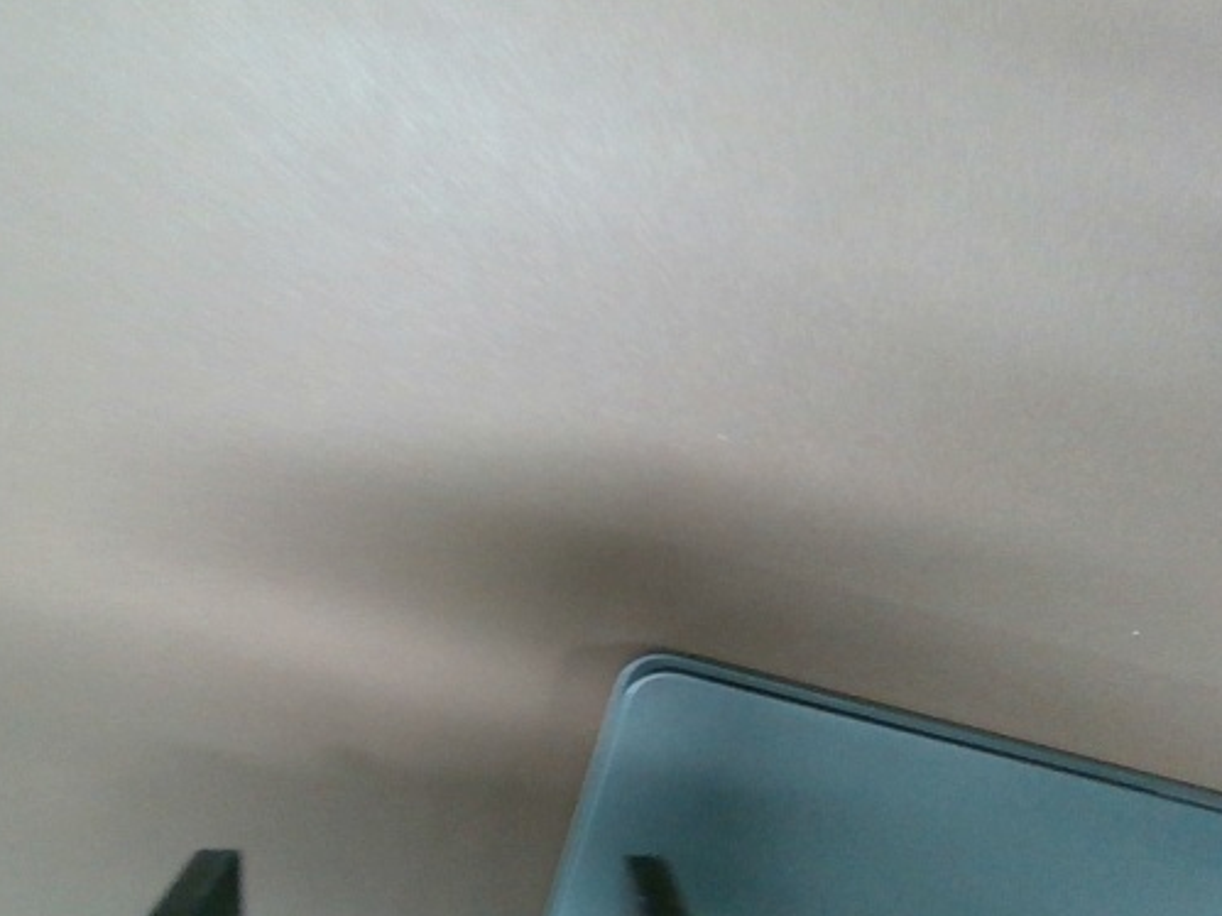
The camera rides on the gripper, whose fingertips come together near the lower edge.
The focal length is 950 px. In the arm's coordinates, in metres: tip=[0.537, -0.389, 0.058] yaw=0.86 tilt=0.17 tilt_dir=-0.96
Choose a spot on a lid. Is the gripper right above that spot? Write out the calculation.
Lid: pixel (924, 895)
Where the gripper would land: (457, 731)
Offset right in the image ≈ 0.111 m
Offset up in the image ≈ -0.039 m
Image right, in the arm's axes = (cos(yaw), sin(yaw)) = (cos(0.86), sin(0.86)) = (0.652, 0.758)
Image up, in the arm's axes = (-sin(yaw), cos(yaw)) = (-0.758, 0.652)
Move = offset right × image right + offset up × image up = 0.111 × (0.652, 0.758) + (-0.039) × (-0.758, 0.652) = (0.102, 0.059) m
Goal = tip + move = (0.537, -0.389) + (0.102, 0.059) = (0.639, -0.330) m
Length of the move = √(0.102² + 0.059²) = 0.118 m
Lined up (within 0.02 m)? 0.118 ≥ 0.02, so no
